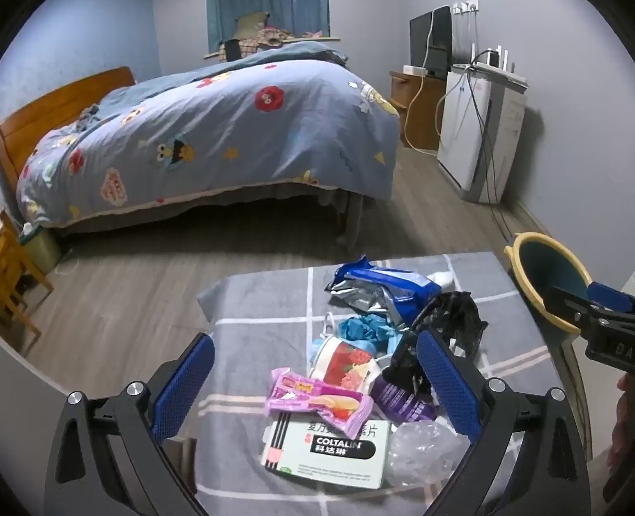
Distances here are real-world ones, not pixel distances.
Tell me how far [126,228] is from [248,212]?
662 mm

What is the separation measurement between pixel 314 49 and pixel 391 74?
1.23 metres

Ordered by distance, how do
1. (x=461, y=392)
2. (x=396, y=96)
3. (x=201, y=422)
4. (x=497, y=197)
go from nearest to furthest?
(x=461, y=392)
(x=201, y=422)
(x=497, y=197)
(x=396, y=96)

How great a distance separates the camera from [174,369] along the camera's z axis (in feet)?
0.25

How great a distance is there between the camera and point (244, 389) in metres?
0.28

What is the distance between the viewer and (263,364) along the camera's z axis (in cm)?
30.6

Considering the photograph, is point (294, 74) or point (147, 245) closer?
point (294, 74)

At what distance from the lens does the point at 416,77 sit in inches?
44.65

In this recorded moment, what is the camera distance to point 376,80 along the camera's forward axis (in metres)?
2.43

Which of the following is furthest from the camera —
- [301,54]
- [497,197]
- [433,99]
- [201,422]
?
[433,99]

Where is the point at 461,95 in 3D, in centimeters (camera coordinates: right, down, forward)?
(64.1, -72.6, 81.8)

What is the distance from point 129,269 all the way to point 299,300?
80.3cm

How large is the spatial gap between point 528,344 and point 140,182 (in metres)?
1.11

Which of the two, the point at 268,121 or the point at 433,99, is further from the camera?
the point at 433,99

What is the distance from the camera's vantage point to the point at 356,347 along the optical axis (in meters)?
0.28

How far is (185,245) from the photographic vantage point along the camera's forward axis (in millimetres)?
845

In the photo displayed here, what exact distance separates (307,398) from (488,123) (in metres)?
1.09

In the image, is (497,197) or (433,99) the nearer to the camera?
(497,197)

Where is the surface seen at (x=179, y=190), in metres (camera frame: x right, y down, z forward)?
(-0.447, -0.220, 0.712)

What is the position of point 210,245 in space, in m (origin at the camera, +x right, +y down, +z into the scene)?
(-0.380, -0.046, 0.839)

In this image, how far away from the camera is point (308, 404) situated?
221 mm

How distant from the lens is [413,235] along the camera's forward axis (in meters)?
0.83

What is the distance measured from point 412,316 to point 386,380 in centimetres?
8.2
